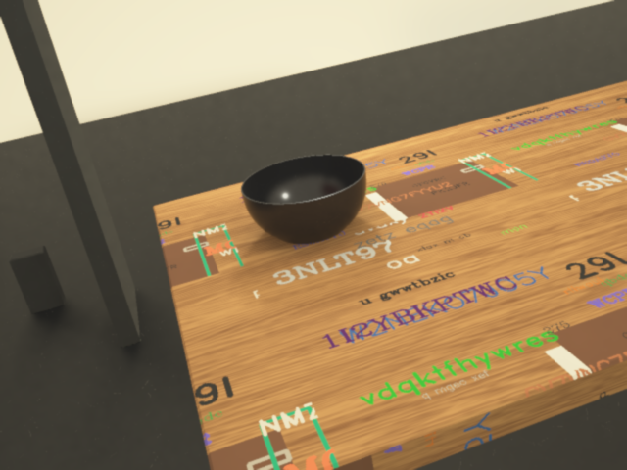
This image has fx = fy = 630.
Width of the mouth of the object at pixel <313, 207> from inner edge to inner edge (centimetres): 13
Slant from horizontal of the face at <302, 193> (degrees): 57
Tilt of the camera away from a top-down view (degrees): 64
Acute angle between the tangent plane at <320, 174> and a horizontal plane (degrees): 76
